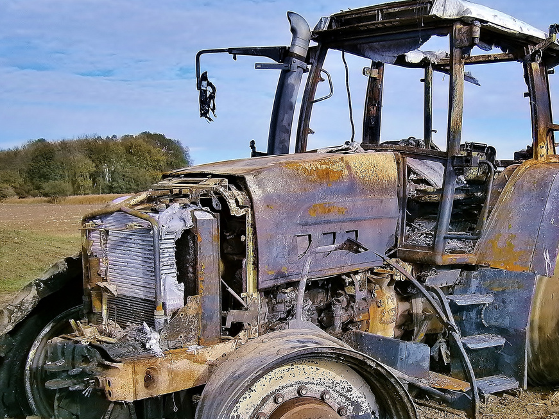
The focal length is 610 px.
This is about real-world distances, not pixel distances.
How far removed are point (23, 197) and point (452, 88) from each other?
22.1m

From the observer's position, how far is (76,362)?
293 cm

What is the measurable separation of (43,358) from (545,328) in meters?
3.30

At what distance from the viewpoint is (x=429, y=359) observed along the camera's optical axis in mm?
3311

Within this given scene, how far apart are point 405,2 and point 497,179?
1.40 meters

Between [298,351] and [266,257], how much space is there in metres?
0.73

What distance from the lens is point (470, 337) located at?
12.8 ft

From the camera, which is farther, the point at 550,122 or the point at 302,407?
the point at 550,122

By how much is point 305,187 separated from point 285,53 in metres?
1.42

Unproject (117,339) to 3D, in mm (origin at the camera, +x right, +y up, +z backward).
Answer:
(-776, -631, -2996)

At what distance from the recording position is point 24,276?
32.6 ft

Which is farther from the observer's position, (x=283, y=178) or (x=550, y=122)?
(x=550, y=122)

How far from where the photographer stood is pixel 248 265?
3.21m

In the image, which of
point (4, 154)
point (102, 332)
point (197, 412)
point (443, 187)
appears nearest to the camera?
point (197, 412)

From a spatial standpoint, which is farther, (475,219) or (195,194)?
(475,219)

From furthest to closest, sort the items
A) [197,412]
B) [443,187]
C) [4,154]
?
[4,154], [443,187], [197,412]

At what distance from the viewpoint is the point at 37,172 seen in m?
24.3

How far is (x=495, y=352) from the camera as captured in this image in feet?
12.7

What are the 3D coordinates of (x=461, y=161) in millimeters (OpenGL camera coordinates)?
(1162, 307, -3862)

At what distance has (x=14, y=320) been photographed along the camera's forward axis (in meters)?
3.57

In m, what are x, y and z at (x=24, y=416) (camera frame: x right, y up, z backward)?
(-1.58, -1.30, -3.88)

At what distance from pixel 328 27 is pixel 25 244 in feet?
31.7

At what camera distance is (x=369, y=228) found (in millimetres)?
3841
